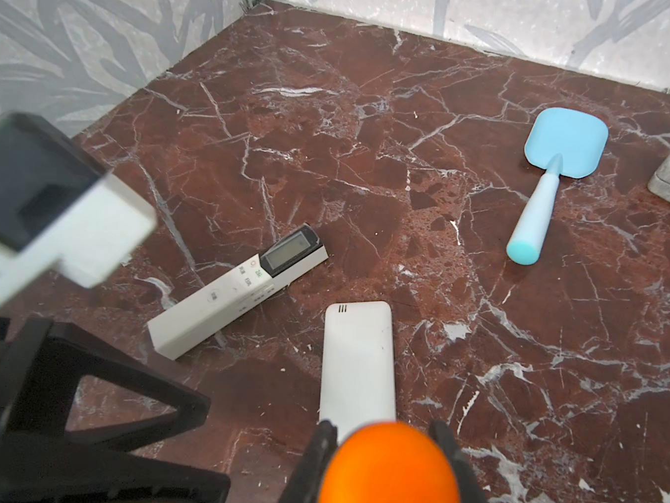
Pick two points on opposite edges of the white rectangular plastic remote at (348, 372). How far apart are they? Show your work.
Physical size ≈ 5.3 cm
Opposite edges: (321, 373), (393, 371)
Apparent size = √((393 - 321)² + (373 - 371)²) = 72 px
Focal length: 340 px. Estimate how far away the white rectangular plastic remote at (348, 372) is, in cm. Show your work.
Distance from the camera = focal length · physical size / apparent size = 340 · 5.3 / 72 = 25.0 cm
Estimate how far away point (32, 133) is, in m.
0.09
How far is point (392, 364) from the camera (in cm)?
25.0
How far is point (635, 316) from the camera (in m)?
0.27
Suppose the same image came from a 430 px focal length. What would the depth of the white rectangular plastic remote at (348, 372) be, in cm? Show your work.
Distance from the camera = focal length · physical size / apparent size = 430 · 5.3 / 72 = 31.7 cm
